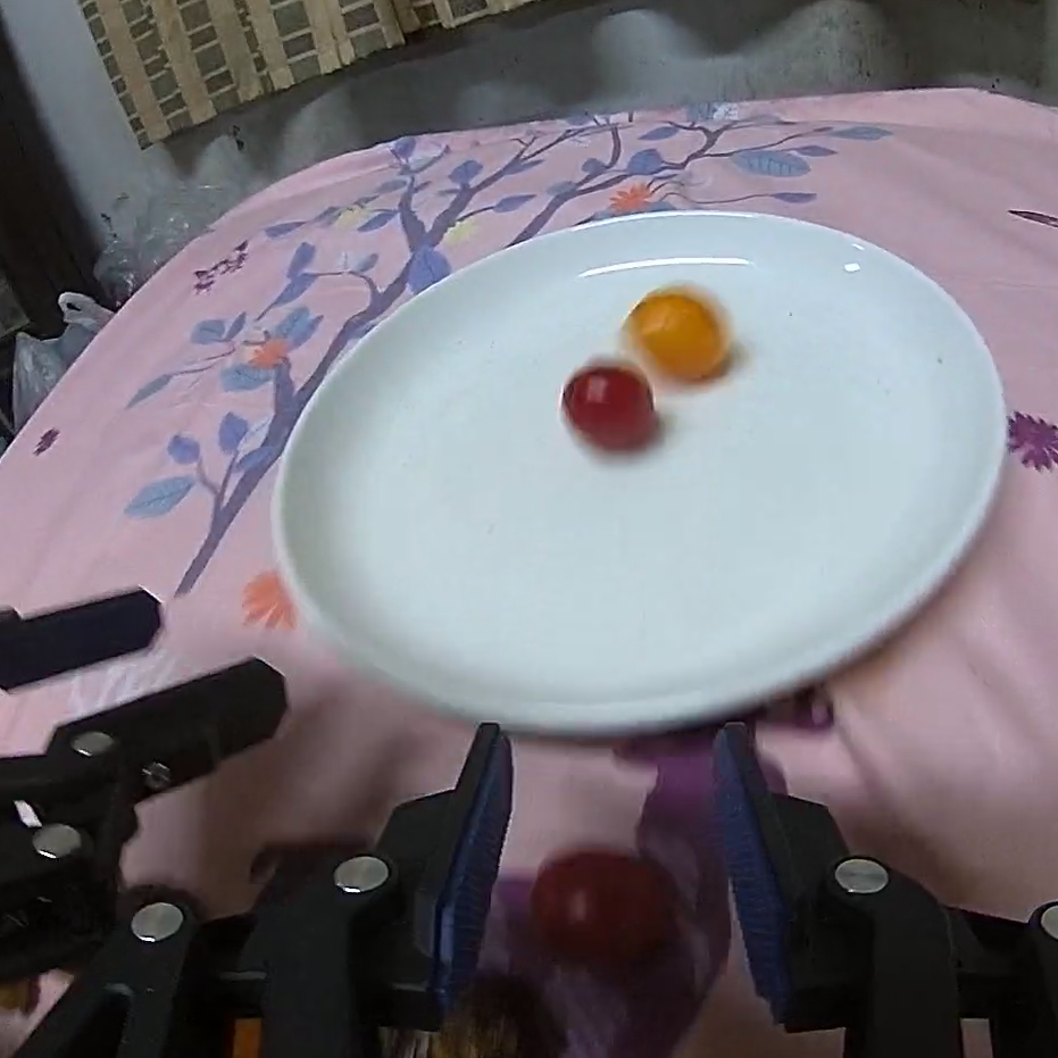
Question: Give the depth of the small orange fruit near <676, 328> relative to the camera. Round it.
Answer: Depth: 25 centimetres.

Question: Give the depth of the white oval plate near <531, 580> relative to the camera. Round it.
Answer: Depth: 22 centimetres.

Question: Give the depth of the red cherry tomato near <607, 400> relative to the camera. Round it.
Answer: Depth: 23 centimetres.

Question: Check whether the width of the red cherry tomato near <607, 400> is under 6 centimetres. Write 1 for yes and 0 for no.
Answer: 1

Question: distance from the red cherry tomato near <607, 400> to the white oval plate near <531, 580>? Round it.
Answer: The distance is about 6 centimetres.

